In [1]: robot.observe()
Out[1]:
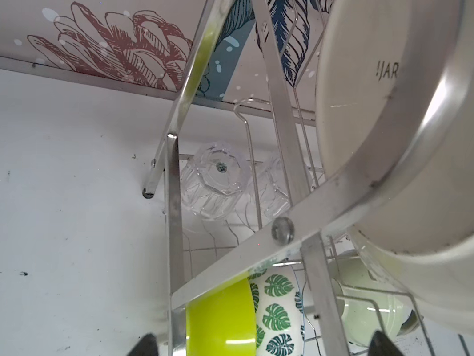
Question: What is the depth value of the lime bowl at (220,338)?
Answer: 0.261 metres

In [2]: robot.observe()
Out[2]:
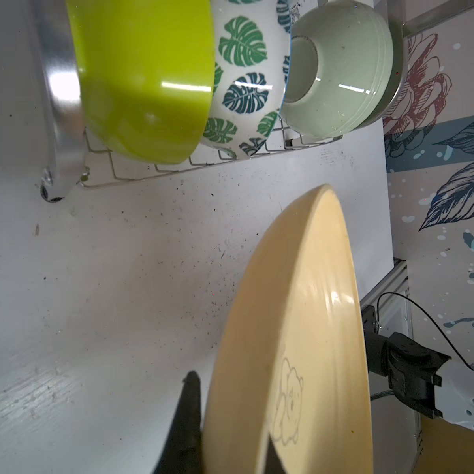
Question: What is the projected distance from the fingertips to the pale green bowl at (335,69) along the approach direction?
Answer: 0.195 metres

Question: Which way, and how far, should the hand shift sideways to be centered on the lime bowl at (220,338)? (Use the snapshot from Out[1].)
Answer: Left: 0.034 metres

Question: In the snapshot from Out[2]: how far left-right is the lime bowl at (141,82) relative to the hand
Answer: Left: 0.033 metres

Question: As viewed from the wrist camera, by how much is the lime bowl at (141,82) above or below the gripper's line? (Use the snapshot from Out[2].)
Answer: Up: 0.090 metres

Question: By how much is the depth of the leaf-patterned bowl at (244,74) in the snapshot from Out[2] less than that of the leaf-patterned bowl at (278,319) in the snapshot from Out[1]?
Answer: 0.136 metres

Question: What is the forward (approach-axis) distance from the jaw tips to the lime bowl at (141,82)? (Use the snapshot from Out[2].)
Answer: 0.078 metres

